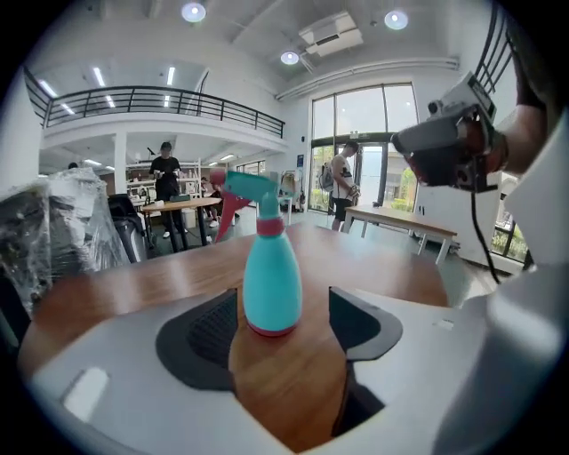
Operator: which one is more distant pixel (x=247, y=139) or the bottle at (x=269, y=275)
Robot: pixel (x=247, y=139)
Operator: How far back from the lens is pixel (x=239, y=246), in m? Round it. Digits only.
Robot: 0.4
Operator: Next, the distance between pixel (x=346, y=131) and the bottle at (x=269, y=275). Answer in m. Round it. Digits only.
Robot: 4.9
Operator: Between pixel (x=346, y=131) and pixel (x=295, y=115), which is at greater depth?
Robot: pixel (x=295, y=115)
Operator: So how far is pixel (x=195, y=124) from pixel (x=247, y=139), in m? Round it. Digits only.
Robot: 1.6
